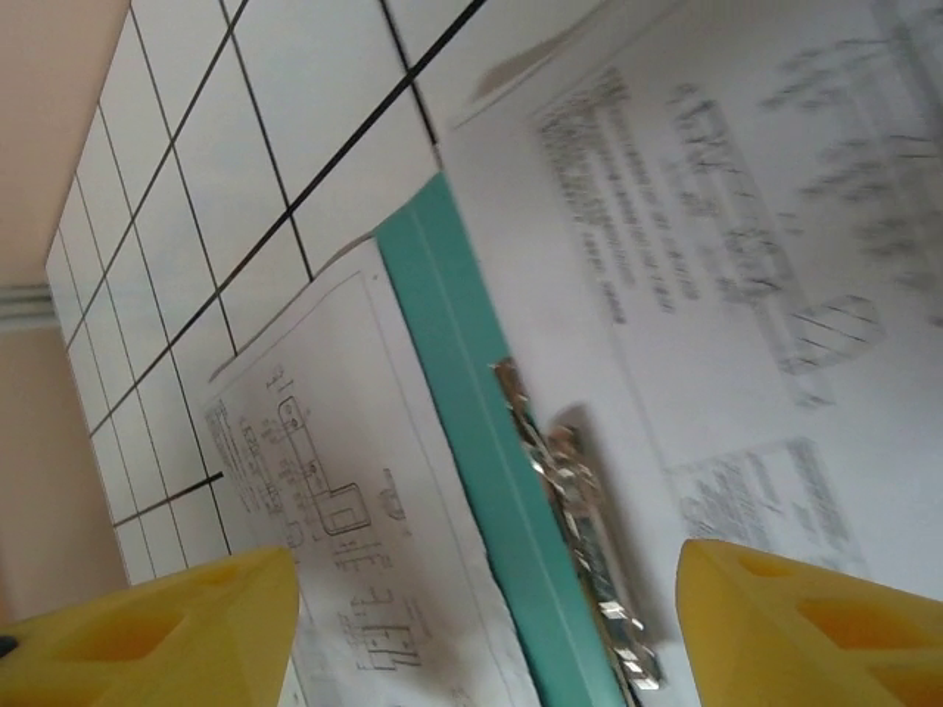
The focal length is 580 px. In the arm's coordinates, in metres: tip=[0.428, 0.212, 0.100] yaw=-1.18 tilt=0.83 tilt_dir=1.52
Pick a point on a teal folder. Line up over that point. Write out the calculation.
Teal folder: pixel (453, 324)
Spot straight below the gripper: (707, 453)
Error right in the picture ≈ -0.092 m
Error up in the picture ≈ 0.030 m
Picture right, in the arm's axes = (cos(yaw), sin(yaw)) = (cos(-1.18), sin(-1.18)) = (0.381, -0.925)
Picture up, in the arm's axes = (-sin(yaw), cos(yaw)) = (0.925, 0.381)
Move = error right × picture right + error up × picture up = -0.092 × (0.381, -0.925) + 0.030 × (0.925, 0.381) = (-0.007, 0.097) m
Goal = tip + move = (0.428, 0.212) + (-0.007, 0.097) = (0.421, 0.309) m
Distance to move = √((-0.007)² + 0.097²) = 0.097 m
Lined up before moving (within 0.02 m)? 0.097 ≥ 0.02, so no
